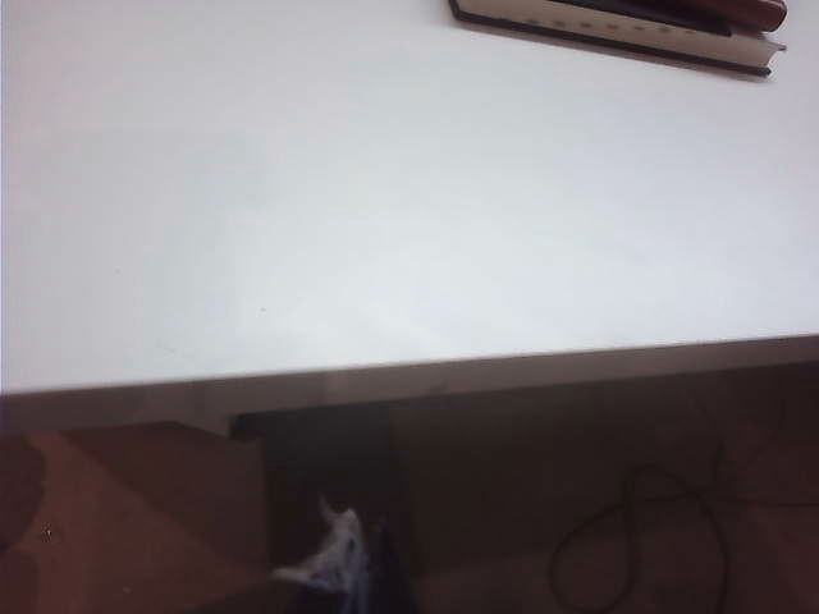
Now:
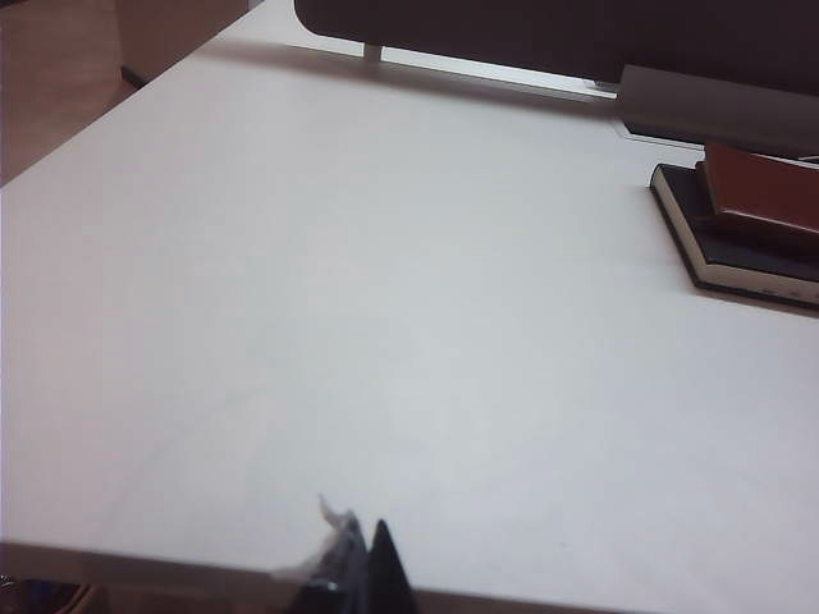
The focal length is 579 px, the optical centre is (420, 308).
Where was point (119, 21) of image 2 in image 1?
out of view
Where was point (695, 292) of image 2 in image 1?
[457, 25]
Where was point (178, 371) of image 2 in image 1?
out of view
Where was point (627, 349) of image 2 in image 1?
[368, 89]
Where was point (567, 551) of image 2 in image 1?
[268, 315]
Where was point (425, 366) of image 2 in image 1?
[88, 121]
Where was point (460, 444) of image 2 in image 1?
[132, 212]
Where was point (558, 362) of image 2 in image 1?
[279, 107]
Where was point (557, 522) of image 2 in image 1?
[259, 286]
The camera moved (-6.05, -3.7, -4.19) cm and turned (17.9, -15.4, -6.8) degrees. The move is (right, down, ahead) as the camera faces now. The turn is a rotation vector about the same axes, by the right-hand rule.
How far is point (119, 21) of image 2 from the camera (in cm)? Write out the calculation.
Same point in image 1: out of view, so can't triangulate
Depth by eye ≈ 192.0 cm
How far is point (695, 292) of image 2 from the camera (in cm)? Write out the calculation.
Same point in image 1: (457, 25)
Lens distortion: small
With the camera's turn undone = (457, 25) rotated by (-17.9, 15.4, 6.8) degrees = (632, 231)
Shift in x = 632 - 695 = -63 px
Pixels from centre = 632 - 420 = 212 px
Depth = (focal length × move right - pixels from centre × move ahead) / shift = (579 × (-6.05) - 212 × (-4.19)) / (-63) = (-3502.95 - (-888.28)) / (-63) = -2614.67 / (-63) = 41.5 cm
